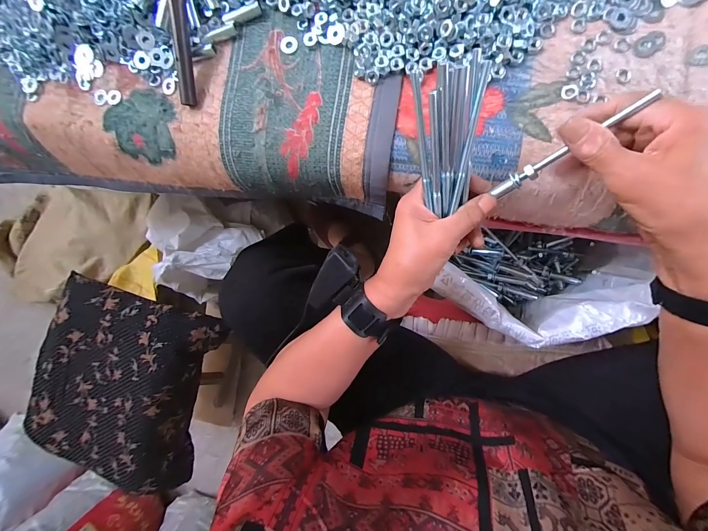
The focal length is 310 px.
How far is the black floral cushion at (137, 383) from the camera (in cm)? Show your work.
Edges: (164, 303), (107, 481)
True size: about 36.7 cm
Size in the image = sqrt((164 - 107)^2 + (481 - 303)^2) = 187 px
Depth = focal length * true size / size in the image = 310 * 36.7 / 187 = 60.8 cm
